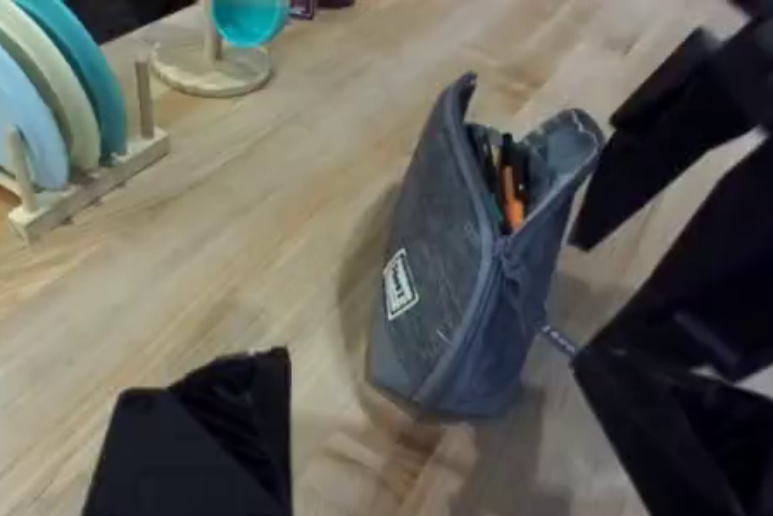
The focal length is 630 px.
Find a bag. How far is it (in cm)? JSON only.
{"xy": [454, 311], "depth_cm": 29.4}
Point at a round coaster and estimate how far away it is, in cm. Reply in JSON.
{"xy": [209, 76], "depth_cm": 50.8}
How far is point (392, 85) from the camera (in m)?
0.553
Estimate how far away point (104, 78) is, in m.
0.353
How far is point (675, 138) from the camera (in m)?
0.275
